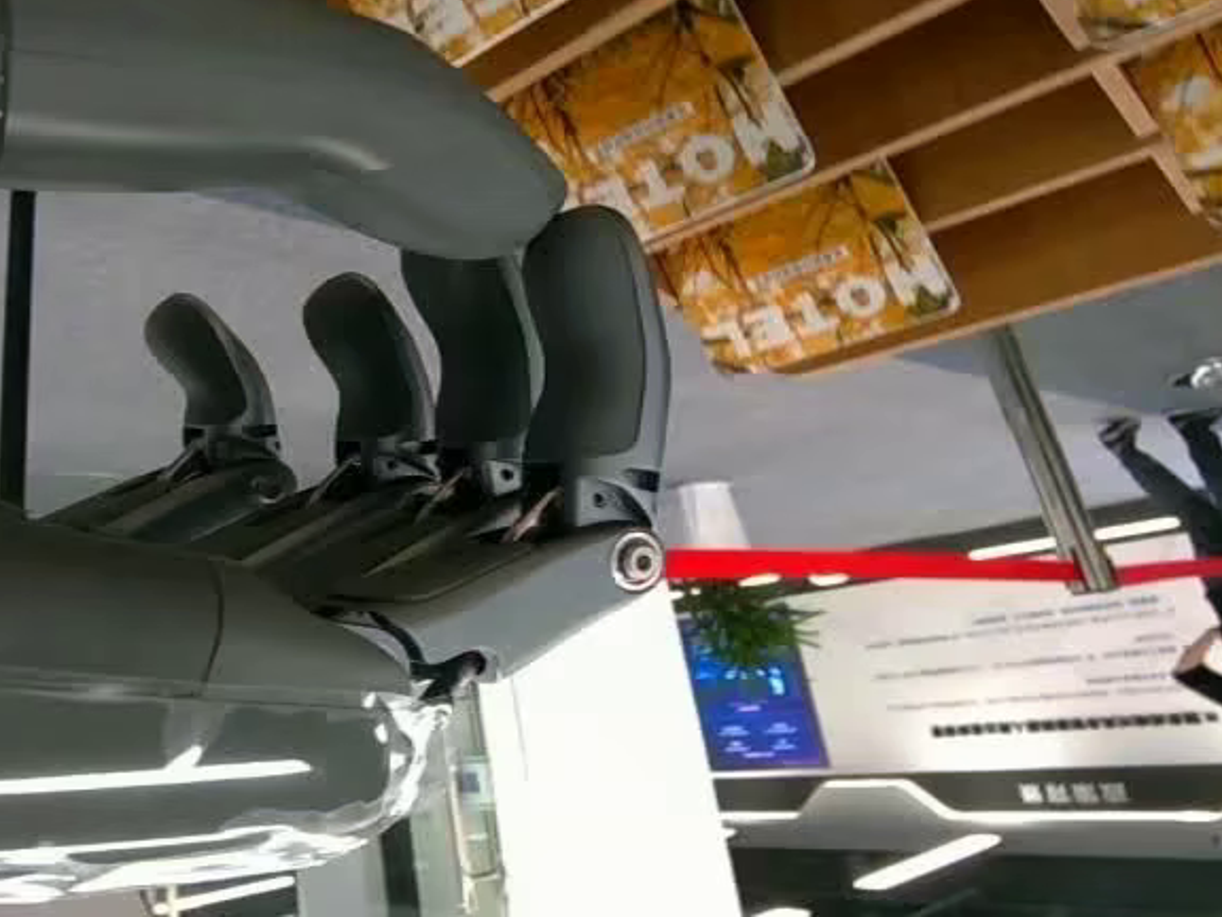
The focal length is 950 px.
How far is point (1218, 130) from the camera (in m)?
0.186
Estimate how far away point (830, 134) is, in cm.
20.3
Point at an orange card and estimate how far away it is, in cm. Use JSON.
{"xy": [802, 272], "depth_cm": 22.7}
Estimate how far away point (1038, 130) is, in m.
0.205
